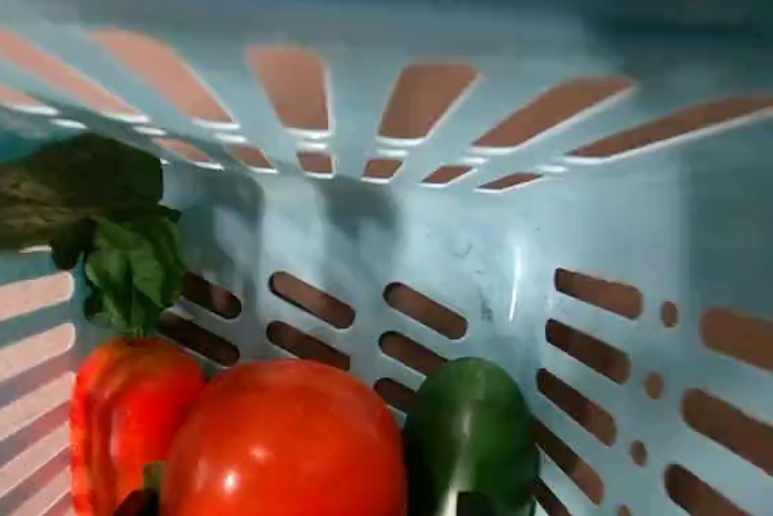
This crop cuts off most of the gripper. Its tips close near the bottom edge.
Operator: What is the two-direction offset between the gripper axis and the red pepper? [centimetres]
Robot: The in-plane displacement between the gripper axis and the red pepper amounts to 5.6 cm to the left and 2.8 cm up.
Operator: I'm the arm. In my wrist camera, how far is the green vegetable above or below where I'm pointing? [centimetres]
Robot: In the wrist camera image, the vertical offset of the green vegetable from the gripper's pointing line is 1.3 cm up.
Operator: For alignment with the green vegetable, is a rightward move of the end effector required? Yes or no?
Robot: Yes
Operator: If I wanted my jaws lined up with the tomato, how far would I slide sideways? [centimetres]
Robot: To be in line with the tomato, the fingertips should slide 0.6 cm to the left.
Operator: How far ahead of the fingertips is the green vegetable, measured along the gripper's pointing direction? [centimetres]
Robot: In the gripper's forward direction, the gap from the tips to the green vegetable measures 0.8 cm.
